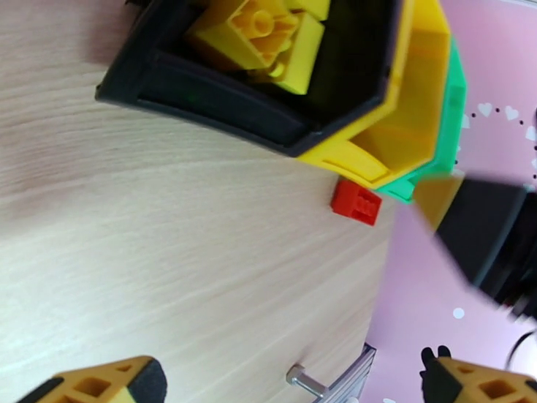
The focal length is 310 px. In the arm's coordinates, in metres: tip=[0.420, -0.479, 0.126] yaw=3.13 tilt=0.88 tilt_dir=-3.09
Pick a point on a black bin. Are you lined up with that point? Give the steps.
Black bin: at (209, 88)
Spot straight below the gripper: (140, 263)
Error right in the picture ≈ 0.025 m
Error up in the picture ≈ 0.086 m
Picture right, in the arm's axes = (cos(yaw), sin(yaw)) = (cos(3.13), sin(3.13)) = (-1.000, 0.012)
Picture up, in the arm's axes = (-sin(yaw), cos(yaw)) = (-0.012, -1.000)
Move = error right * picture right + error up * picture up = 0.025 * (-1.000, 0.012) + 0.086 * (-0.012, -1.000) = (-0.026, -0.086) m
Goal = tip + move = (0.420, -0.479) + (-0.026, -0.086) = (0.394, -0.565) m
Length of the move = sqrt((-0.026)^2 + (-0.086)^2) = 0.090 m
Lined up (within 0.02 m)? 0.090 >= 0.02, so no
